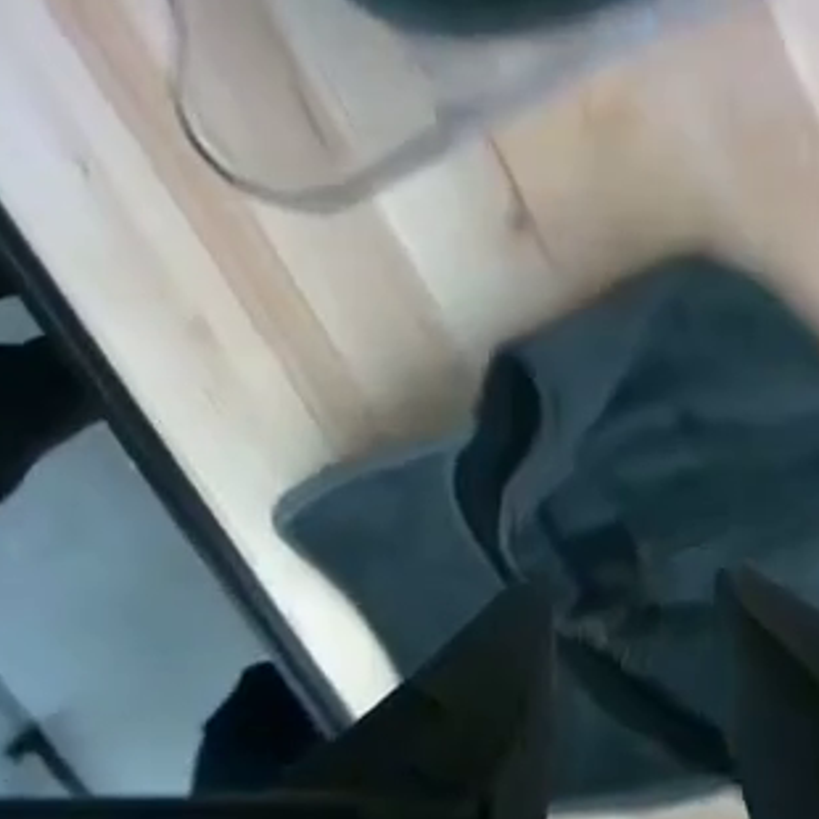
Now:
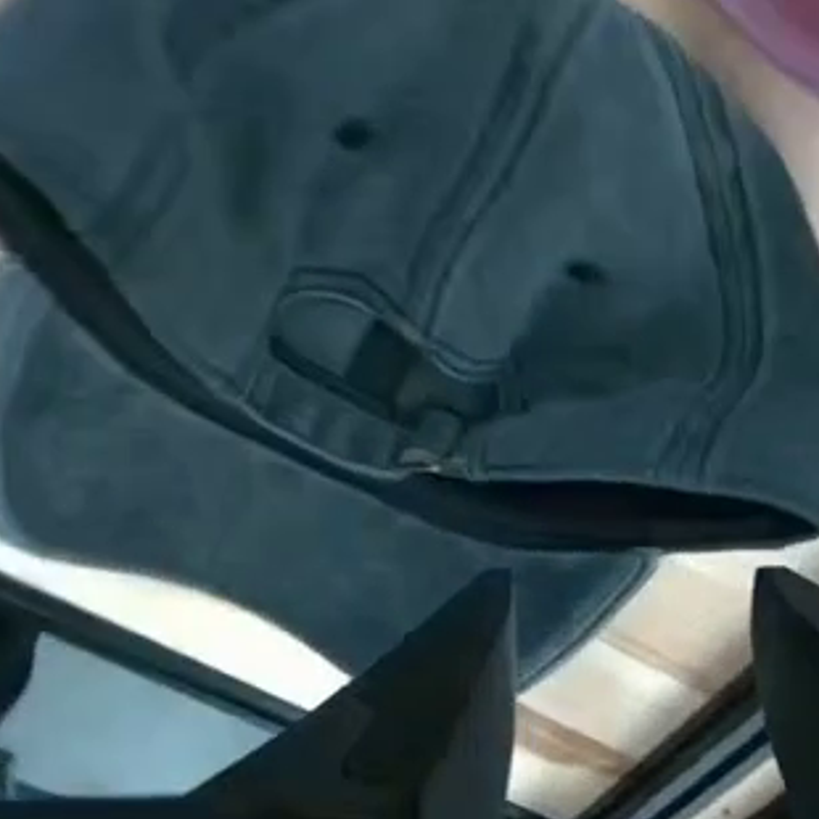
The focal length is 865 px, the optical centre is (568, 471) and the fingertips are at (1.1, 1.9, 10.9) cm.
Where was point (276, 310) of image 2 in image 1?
[567, 483]
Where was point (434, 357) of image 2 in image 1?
[647, 572]
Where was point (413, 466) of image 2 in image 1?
[590, 623]
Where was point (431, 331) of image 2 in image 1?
[661, 561]
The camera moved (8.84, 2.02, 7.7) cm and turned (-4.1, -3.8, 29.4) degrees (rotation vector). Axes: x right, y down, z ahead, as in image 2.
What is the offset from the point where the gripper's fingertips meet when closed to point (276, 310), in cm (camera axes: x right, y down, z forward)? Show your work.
In image 1: (567, 483)
Lens distortion: small
With the camera's turn undone = (567, 483) rotated by (4.1, 3.8, -29.4) degrees = (612, 408)
Disparity in x = 612 - 276 = 336 px
Pixels from centre = 612 - 568 = 44 px
Depth = (focal length · move right - pixels from centre · move ahead) / disparity = (865 · 8.84 - 44 · 7.7) / 336 = (7646.6 - 338.8) / 336 = 7307.8 / 336 = 21.7 cm
Right of the camera = (x - centre x) · depth / focal length = (276 - 568) · 21.7 / 865 = -7.3 cm
Down from the camera = (y - centre y) · depth / focal length = (310 - 471) · 21.7 / 865 = -4.0 cm
From the fingertips = (right, down, depth) - fingertips = (-7.3, -4.0, 21.7) - (1.1, 1.9, 10.9) = (-8.4, -5.9, 10.8) cm
Would the fingertips close on that exact spot? no
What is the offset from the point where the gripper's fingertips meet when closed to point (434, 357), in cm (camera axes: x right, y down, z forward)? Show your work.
In image 1: (647, 572)
Lens distortion: small
With the camera's turn undone = (647, 572) rotated by (4.1, 3.8, -29.4) degrees = (727, 447)
Disparity in x = 727 - 434 = 293 px
Pixels from centre = 727 - 568 = 159 px
Depth = (focal length · move right - pixels from centre · move ahead) / disparity = (865 · 8.84 - 159 · 7.7) / 293 = (7646.6 - 1224.3) / 293 = 6422.3 / 293 = 21.9 cm
Right of the camera = (x - centre x) · depth / focal length = (434 - 568) · 21.9 / 865 = -3.4 cm
Down from the camera = (y - centre y) · depth / focal length = (357 - 471) · 21.9 / 865 = -2.9 cm
From the fingertips = (right, down, depth) - fingertips = (-3.4, -2.9, 21.9) - (1.1, 1.9, 10.9) = (-4.5, -4.8, 11.0) cm
Would the fingertips close on that exact spot? no
